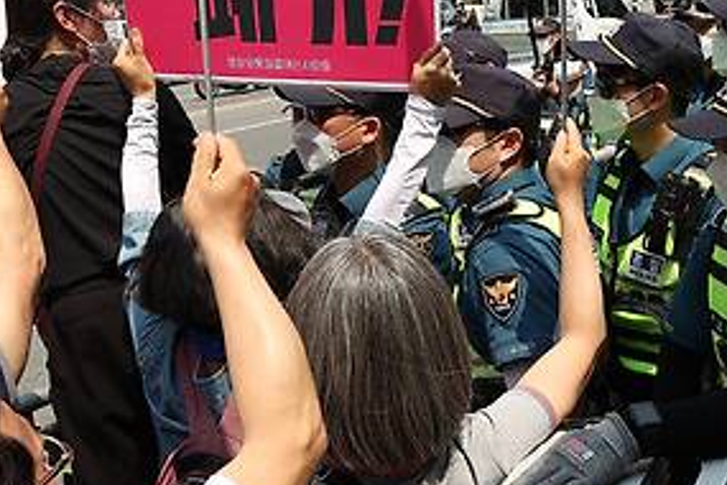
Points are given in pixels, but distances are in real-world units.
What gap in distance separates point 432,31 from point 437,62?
0.22ft

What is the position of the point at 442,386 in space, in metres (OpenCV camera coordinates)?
(0.12, 0.21, 1.56)

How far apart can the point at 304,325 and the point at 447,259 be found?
1506 mm

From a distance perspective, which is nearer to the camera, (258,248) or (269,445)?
(269,445)

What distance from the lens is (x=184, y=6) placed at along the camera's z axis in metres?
2.66

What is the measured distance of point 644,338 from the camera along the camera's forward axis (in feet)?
8.78

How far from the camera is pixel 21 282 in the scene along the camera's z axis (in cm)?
205

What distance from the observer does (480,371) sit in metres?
2.76

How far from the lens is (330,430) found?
5.06ft

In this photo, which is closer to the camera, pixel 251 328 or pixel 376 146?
pixel 251 328

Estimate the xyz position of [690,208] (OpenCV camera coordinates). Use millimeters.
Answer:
(818, -85, 2613)

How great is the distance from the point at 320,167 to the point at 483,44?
1.18 metres

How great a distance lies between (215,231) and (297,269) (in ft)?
1.93

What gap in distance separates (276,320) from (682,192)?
5.25 feet

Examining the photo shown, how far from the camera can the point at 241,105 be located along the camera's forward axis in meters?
19.8

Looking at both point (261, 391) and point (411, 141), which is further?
point (411, 141)

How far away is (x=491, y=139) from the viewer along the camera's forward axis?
9.92ft

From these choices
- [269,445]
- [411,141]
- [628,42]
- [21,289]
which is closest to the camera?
[269,445]

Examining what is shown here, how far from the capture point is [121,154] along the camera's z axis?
2.71 meters

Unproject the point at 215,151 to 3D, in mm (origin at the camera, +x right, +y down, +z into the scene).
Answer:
(-212, -134, 1596)

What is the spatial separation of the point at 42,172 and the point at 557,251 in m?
1.25

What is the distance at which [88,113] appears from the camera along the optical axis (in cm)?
270

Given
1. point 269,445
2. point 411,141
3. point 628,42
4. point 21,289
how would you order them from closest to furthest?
1. point 269,445
2. point 21,289
3. point 411,141
4. point 628,42
